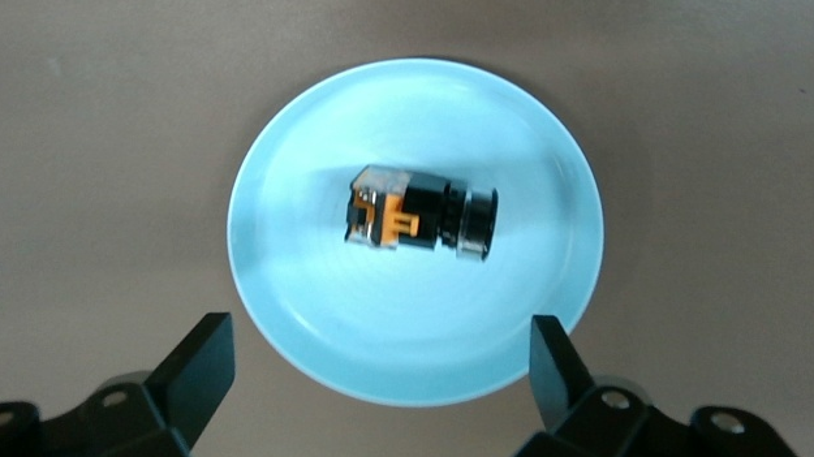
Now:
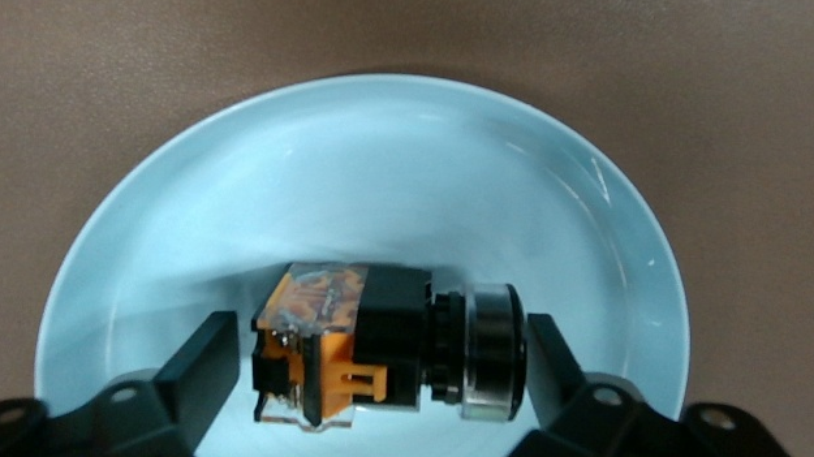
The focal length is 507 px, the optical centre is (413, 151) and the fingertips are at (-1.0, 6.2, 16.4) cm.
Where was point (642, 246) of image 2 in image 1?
[580, 180]
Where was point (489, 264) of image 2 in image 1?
[485, 180]
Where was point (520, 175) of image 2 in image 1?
[510, 127]
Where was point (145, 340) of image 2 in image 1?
[284, 199]
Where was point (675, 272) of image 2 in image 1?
[597, 197]
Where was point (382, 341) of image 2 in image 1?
[418, 204]
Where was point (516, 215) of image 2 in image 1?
[505, 152]
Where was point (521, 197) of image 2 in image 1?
[510, 141]
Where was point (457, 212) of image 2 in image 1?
[470, 146]
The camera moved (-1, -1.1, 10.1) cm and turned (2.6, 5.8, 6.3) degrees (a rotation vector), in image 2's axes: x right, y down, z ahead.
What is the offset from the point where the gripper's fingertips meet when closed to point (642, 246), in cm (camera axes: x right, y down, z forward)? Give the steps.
Same point in image 1: (580, 180)
Lens distortion: small
Without the rotation = (580, 180) rotated by (-2.6, -5.8, -6.3) degrees = (529, 187)
Disparity in x = 529 - 642 = -113 px
Pixels from centre = 529 - 413 = 116 px
Depth = (focal length × move right - pixels from centre × move ahead) / disparity = (507 × (-1) - 116 × 10.1) / (-113) = (-507 - 1171.6) / (-113) = -1678.6 / (-113) = 14.9 cm
Right of the camera = (x - centre x) × depth / focal length = (642 - 413) × 14.9 / 507 = 6.7 cm
Down from the camera = (y - centre y) × depth / focal length = (246 - 151) × 14.9 / 507 = 2.8 cm
Offset = (right, down, depth) - fingertips = (6.7, 2.8, 14.9) - (-1.0, 6.2, 16.4) = (7.7, -3.4, -1.5) cm
Would the fingertips close on that exact spot? no
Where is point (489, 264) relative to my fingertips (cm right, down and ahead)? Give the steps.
Same point in image 1: (485, 180)
Lens distortion: small
Without the rotation = (485, 180) rotated by (-2.6, -5.8, -6.3) degrees = (437, 198)
Disparity in y = 198 - 264 = -66 px
Pixels from centre = 198 - 151 = 47 px
Depth = (focal length × move down - pixels from centre × move ahead) / disparity = (507 × (-1.1) - 47 × 10.1) / (-66) = (-557.7 - 474.7) / (-66) = -1032.4 / (-66) = 15.6 cm
Right of the camera = (x - centre x) × depth / focal length = (489 - 413) × 15.6 / 507 = 2.3 cm
Down from the camera = (y - centre y) × depth / focal length = (264 - 151) × 15.6 / 507 = 3.5 cm
Offset = (right, down, depth) - fingertips = (2.3, 3.5, 15.6) - (-1.0, 6.2, 16.4) = (3.3, -2.7, -0.8) cm
Would the fingertips close on that exact spot? no
